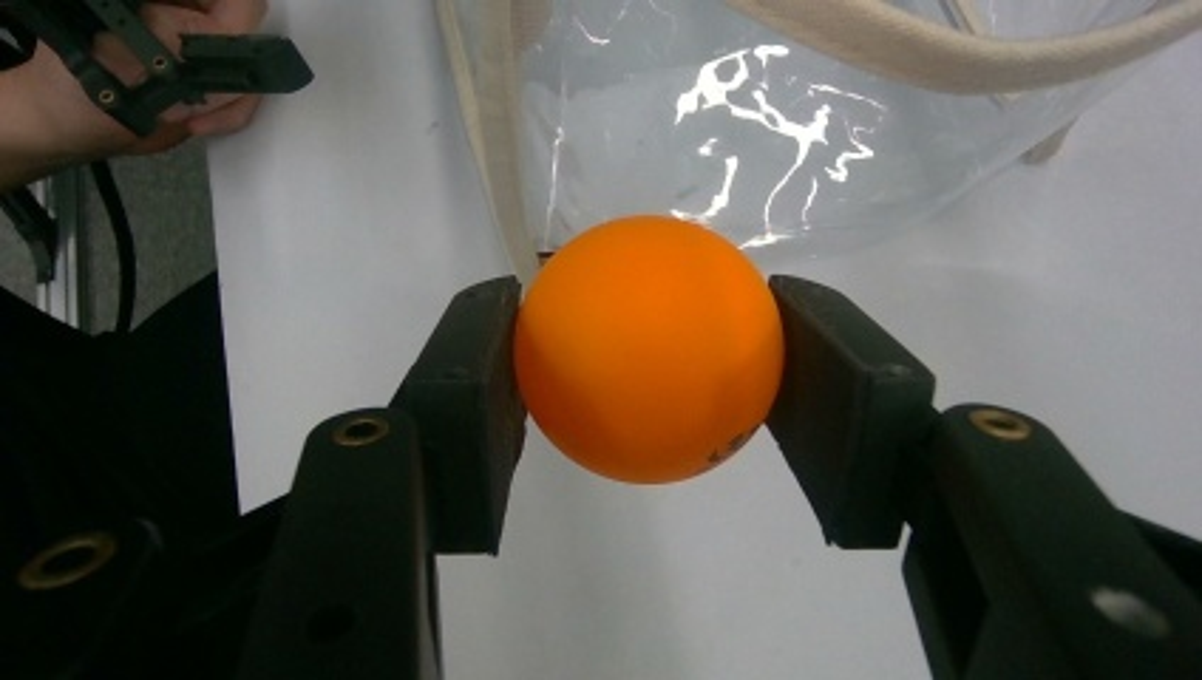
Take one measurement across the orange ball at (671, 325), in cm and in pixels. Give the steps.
Actual size ≈ 4.2 cm
Opposite edges: (554, 443), (742, 255)
Apparent size = sqrt((742 - 554)^2 + (443 - 255)^2) = 266 px
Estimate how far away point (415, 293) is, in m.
0.31
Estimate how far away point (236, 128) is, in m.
0.34
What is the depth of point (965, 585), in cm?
6.5
